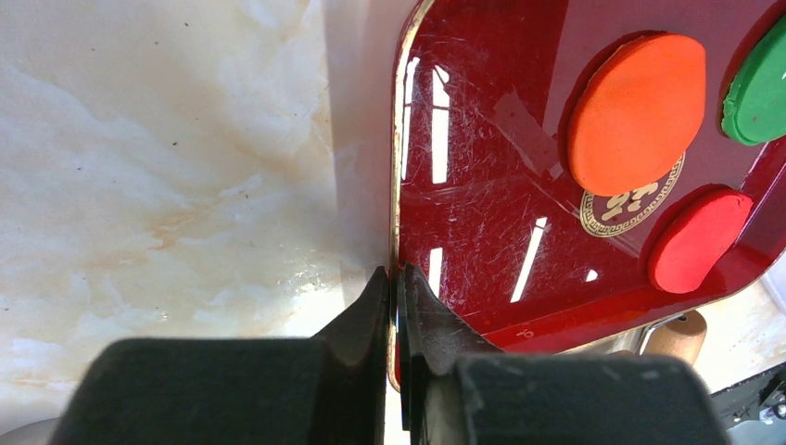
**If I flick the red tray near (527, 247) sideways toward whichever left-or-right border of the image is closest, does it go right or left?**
Right.

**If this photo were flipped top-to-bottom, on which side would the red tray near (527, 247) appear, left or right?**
Right.

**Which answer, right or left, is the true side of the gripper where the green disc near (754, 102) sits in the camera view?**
Right.

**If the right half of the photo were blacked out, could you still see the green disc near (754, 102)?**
No.

